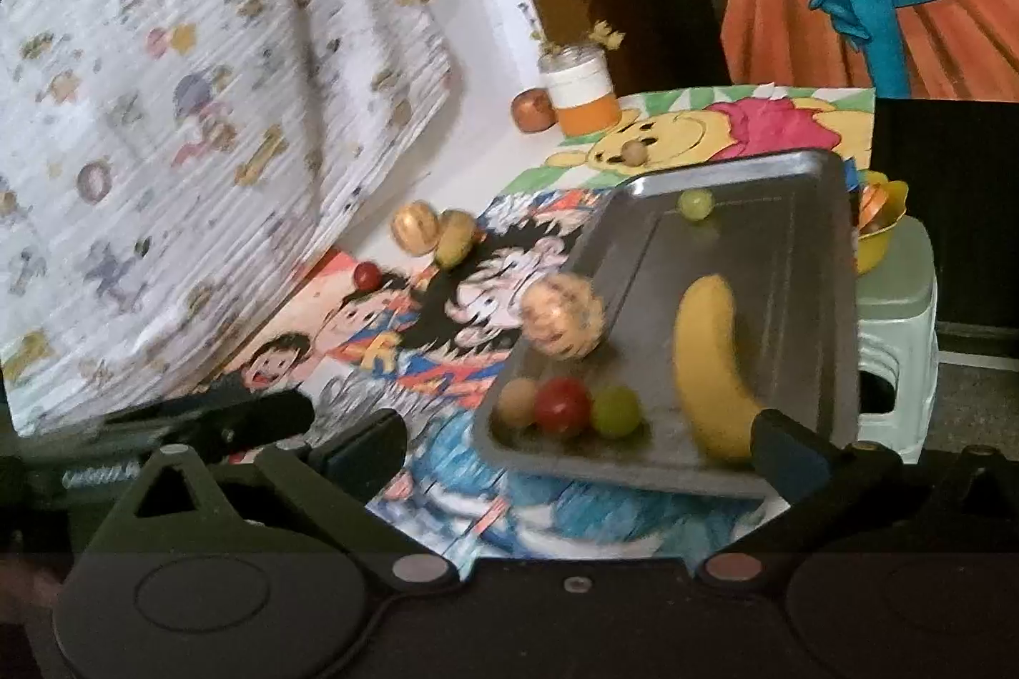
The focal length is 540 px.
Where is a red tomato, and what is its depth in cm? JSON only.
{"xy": [562, 405], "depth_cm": 27.1}
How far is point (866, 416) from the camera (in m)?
0.736
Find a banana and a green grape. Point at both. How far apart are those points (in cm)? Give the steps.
Banana: pixel (711, 364), depth: about 24.2 cm
Green grape: pixel (616, 411), depth: about 26.2 cm
Offset in the image plane: about 5.0 cm
Depth offset = 26.2 - 24.2 = 2.0 cm
Total distance = sqrt(offset in the image plane^2 + depth offset^2) = sqrt(5.0^2 + 2.0^2) = 5.4 cm
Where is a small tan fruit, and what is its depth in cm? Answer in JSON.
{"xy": [515, 401], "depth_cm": 29.1}
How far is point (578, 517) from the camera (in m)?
0.238
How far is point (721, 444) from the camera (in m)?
0.218
